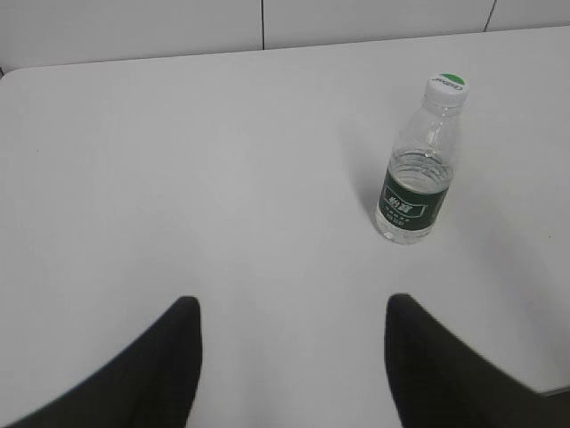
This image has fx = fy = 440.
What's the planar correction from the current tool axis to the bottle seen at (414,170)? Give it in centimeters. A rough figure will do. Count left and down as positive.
[-11, 4]
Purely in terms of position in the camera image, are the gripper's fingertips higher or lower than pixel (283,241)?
lower
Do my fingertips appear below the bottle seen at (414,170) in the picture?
yes
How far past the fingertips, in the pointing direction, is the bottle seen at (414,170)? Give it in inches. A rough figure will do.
10
